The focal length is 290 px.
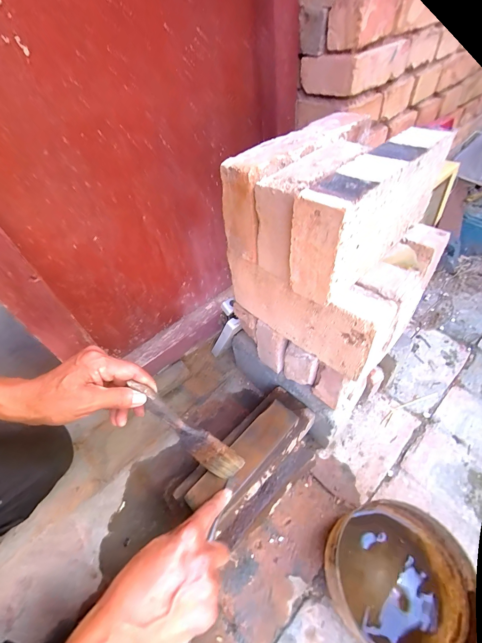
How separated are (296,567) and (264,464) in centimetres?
16.5

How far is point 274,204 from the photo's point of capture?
28.3 cm

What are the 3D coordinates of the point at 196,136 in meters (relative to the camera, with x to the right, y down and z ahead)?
(-0.080, -0.337, 0.521)

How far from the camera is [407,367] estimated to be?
63.0 cm

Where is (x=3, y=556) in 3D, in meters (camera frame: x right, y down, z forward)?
(-0.400, 0.395, 0.481)

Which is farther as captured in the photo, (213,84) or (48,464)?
(213,84)

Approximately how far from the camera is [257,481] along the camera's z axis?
0.424 meters

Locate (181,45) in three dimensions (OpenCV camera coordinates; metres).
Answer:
(-0.090, -0.417, 0.433)

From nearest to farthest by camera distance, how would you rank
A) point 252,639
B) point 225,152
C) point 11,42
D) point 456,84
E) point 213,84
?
point 11,42 → point 252,639 → point 213,84 → point 225,152 → point 456,84

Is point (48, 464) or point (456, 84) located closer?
point (48, 464)

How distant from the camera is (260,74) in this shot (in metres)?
0.517

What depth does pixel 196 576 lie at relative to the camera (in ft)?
0.889

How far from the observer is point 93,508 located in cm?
51.3

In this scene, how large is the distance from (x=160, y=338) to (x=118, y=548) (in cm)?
38.5

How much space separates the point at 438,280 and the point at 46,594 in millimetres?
1050

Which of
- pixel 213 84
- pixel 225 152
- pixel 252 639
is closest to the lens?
pixel 252 639

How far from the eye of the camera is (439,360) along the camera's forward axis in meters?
0.629

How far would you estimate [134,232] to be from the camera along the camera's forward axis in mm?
529

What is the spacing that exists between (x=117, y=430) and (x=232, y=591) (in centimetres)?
35.0

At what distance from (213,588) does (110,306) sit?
46.9cm

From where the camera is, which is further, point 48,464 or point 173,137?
point 173,137

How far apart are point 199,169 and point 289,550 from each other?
673 mm

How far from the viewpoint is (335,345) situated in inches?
13.66
